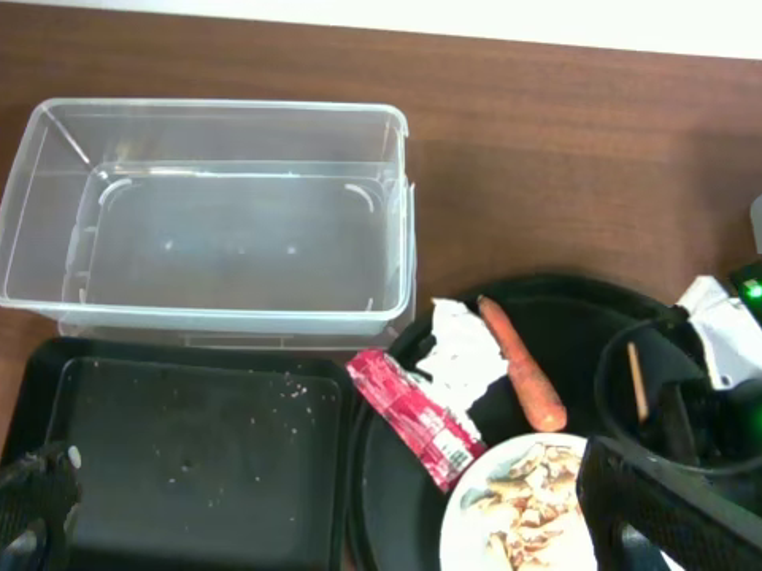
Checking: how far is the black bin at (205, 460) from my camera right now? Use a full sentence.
The image puts the black bin at (205, 460) at a depth of 43.5 centimeters.
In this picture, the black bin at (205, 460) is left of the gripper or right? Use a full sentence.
Relative to my fingers, the black bin at (205, 460) is on my left.
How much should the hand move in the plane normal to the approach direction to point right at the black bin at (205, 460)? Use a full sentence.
It's 10.7 centimeters to the left and 25.2 centimeters down in the gripper's frame.
